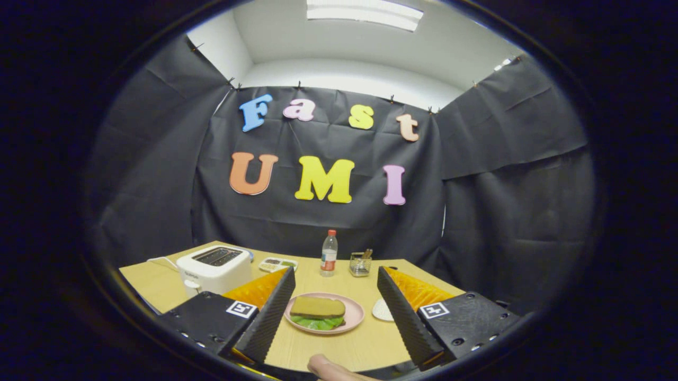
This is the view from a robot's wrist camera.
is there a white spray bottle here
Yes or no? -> No.
The bottle — depth? A rough figure will do. Don't use digits. (Use "absent" if it's out of view.) -> Twenty-five inches.
How much distance lies between the spot at pixel (447, 213) and the spot at pixel (463, 126), point to point? A rough figure will do. Don't use digits. -> Thirty-one inches.
